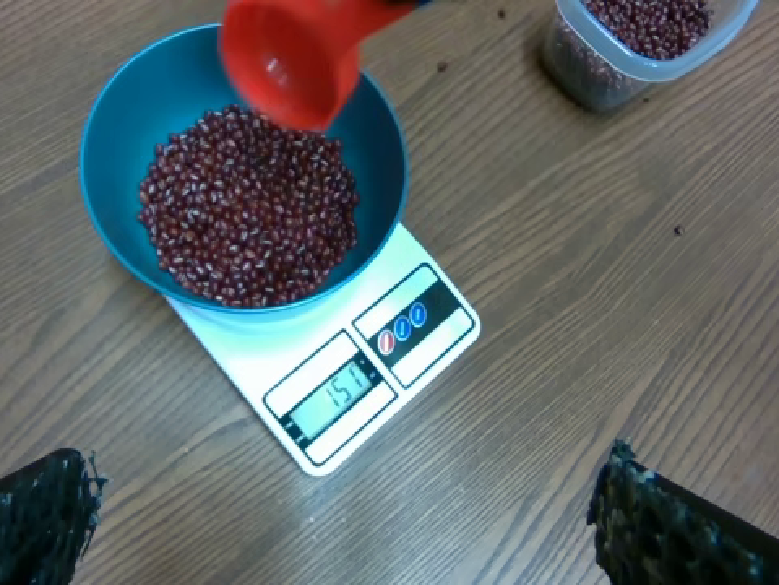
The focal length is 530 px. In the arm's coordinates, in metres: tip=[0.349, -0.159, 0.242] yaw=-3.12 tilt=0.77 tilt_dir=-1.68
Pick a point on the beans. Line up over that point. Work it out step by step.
Beans: pixel (241, 212)
Spot straight below the gripper: (296, 468)
Error right in the picture ~ -0.040 m
Error up in the picture ~ 0.143 m
Picture right, in the arm's axes = (cos(yaw), sin(yaw)) = (cos(-3.12), sin(-3.12)) = (-1.000, -0.022)
Picture up, in the arm's axes = (-sin(yaw), cos(yaw)) = (0.022, -1.000)
Move = error right * picture right + error up * picture up = -0.040 * (-1.000, -0.022) + 0.143 * (0.022, -1.000) = (0.043, -0.142) m
Goal = tip + move = (0.349, -0.159) + (0.043, -0.142) = (0.392, -0.301) m
Length of the move = sqrt(0.043**2 + (-0.142)**2) = 0.148 m
Lined up before moving (within 0.02 m)? 0.148 >= 0.02, so no
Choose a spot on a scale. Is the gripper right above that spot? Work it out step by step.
Scale: pixel (348, 382)
Spot straight below the gripper: (296, 468)
Error right in the picture ~ 0.029 m
Error up in the picture ~ 0.051 m
Picture right, in the arm's axes = (cos(yaw), sin(yaw)) = (cos(-3.12), sin(-3.12)) = (-1.000, -0.022)
Picture up, in the arm's axes = (-sin(yaw), cos(yaw)) = (0.022, -1.000)
Move = error right * picture right + error up * picture up = 0.029 * (-1.000, -0.022) + 0.051 * (0.022, -1.000) = (-0.028, -0.052) m
Goal = tip + move = (0.349, -0.159) + (-0.028, -0.052) = (0.321, -0.211) m
Length of the move = sqrt((-0.028)**2 + (-0.052)**2) = 0.059 m
Lined up (within 0.02 m)? 0.059 >= 0.02, so no
